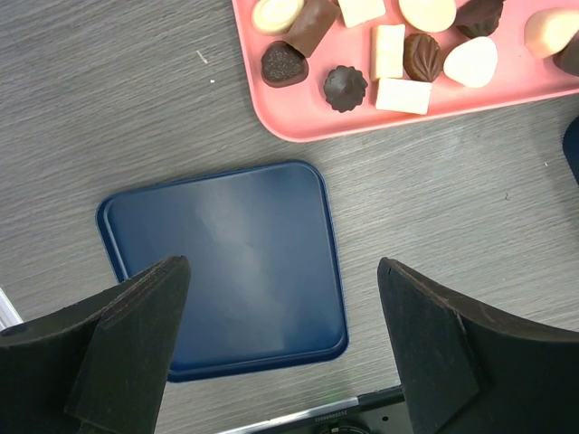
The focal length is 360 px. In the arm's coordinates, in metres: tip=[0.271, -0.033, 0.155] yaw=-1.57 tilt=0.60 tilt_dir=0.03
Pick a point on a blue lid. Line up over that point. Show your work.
Blue lid: pixel (251, 230)
Spot straight below the gripper: (286, 193)
Error right in the picture ≈ -0.029 m
Error up in the picture ≈ -0.031 m
Picture right, in the arm's axes = (cos(yaw), sin(yaw)) = (cos(-1.57), sin(-1.57)) = (0.001, -1.000)
Picture up, in the arm's axes = (-sin(yaw), cos(yaw)) = (1.000, 0.001)
Move = error right × picture right + error up × picture up = -0.029 × (0.001, -1.000) + (-0.031) × (1.000, 0.001) = (-0.031, 0.029) m
Goal = tip + move = (0.271, -0.033) + (-0.031, 0.029) = (0.240, -0.004) m
Length of the move = √((-0.031)² + 0.029²) = 0.042 m
Lined up already (within 0.02 m)? 0.042 ≥ 0.02, so no
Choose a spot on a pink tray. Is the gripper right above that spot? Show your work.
Pink tray: pixel (296, 113)
Spot straight below the gripper: (286, 193)
Error right in the picture ≈ 0.007 m
Error up in the picture ≈ 0.061 m
Picture right, in the arm's axes = (cos(yaw), sin(yaw)) = (cos(-1.57), sin(-1.57)) = (0.001, -1.000)
Picture up, in the arm's axes = (-sin(yaw), cos(yaw)) = (1.000, 0.001)
Move = error right × picture right + error up × picture up = 0.007 × (0.001, -1.000) + 0.061 × (1.000, 0.001) = (0.061, -0.007) m
Goal = tip + move = (0.271, -0.033) + (0.061, -0.007) = (0.332, -0.040) m
Length of the move = √(0.061² + (-0.007)²) = 0.061 m
Lined up (within 0.02 m)? 0.061 ≥ 0.02, so no
